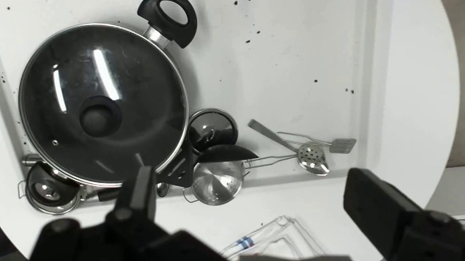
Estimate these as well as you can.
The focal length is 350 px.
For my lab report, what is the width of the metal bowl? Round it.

Measured across, the metal bowl comes to 9 centimeters.

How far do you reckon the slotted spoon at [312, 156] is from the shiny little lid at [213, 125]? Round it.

In the real scene, the slotted spoon and the shiny little lid are separated by 18 centimeters, point to point.

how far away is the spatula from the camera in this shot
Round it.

The distance from the camera to the spatula is 62 centimeters.

